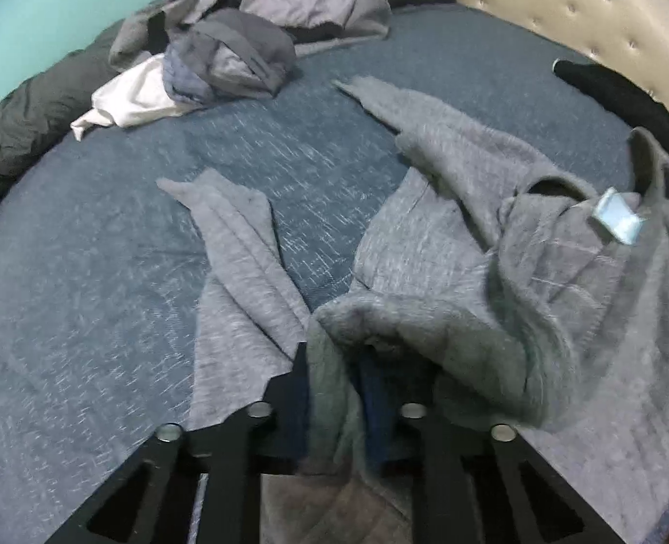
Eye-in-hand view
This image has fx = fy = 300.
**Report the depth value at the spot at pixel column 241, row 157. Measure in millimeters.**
roughly 290mm

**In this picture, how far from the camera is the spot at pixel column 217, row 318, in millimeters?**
roughly 167mm

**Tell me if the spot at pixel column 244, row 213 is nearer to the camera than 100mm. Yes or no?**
no

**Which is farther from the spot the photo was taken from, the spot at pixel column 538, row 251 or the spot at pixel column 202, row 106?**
the spot at pixel column 202, row 106

